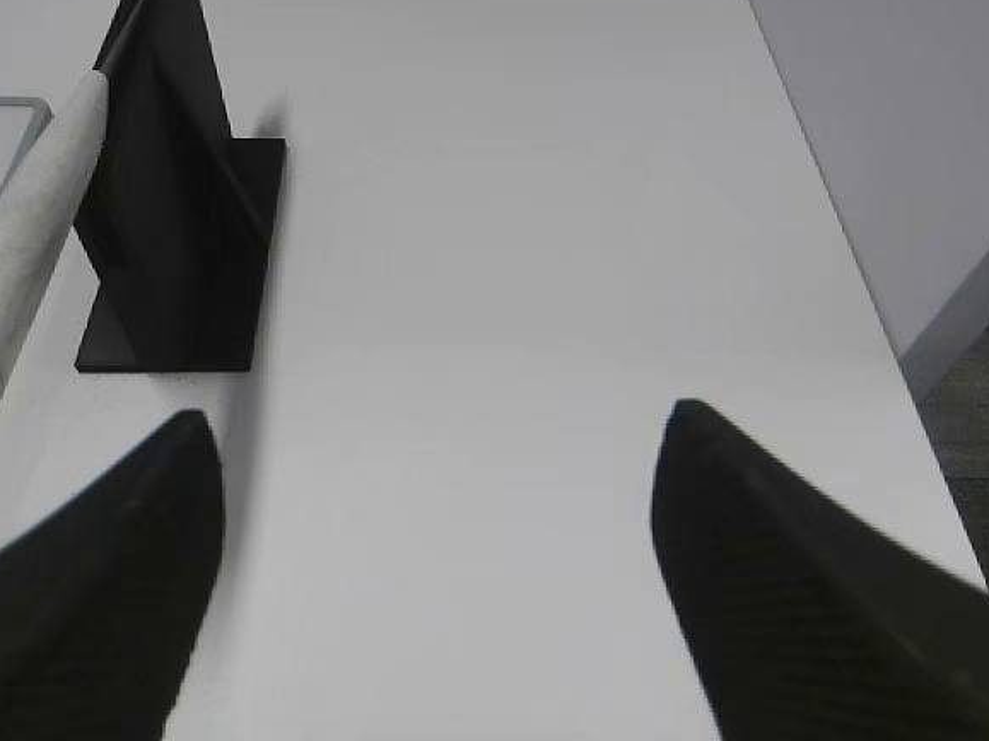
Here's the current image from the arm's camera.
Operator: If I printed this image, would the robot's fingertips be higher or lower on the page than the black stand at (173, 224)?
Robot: In the image, the robot's fingertips appear lower than the black stand at (173, 224).
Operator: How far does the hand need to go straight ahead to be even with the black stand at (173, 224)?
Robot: Something like 24.0 centimeters.
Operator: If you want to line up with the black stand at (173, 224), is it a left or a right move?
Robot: Looks like left.
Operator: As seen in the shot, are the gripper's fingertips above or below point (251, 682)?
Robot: In the shot, the gripper's fingertips are above point (251, 682).
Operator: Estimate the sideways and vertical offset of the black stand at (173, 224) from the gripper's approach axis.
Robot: Move the gripper 11.0 centimeters to the left and 4.5 centimeters down.
